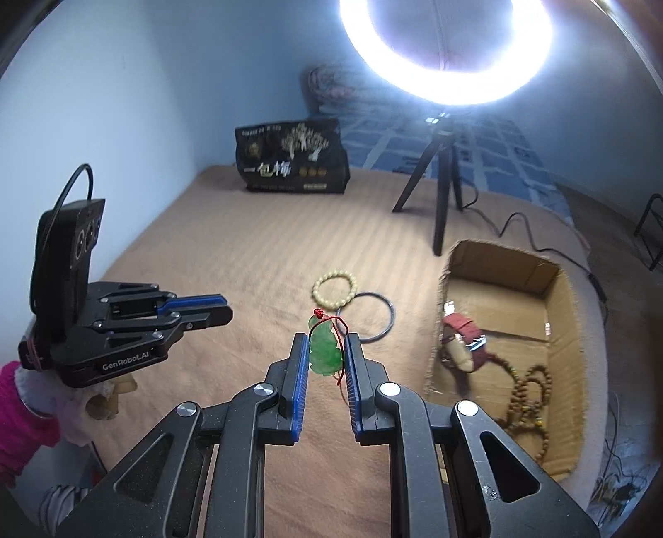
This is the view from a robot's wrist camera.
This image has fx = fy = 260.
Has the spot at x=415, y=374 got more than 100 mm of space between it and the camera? Yep
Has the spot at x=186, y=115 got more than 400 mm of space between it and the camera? Yep
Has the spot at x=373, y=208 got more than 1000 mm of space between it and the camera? Nope
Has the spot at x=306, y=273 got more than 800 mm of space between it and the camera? Nope
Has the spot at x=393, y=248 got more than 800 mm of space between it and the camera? Nope
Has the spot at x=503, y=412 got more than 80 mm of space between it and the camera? Yep
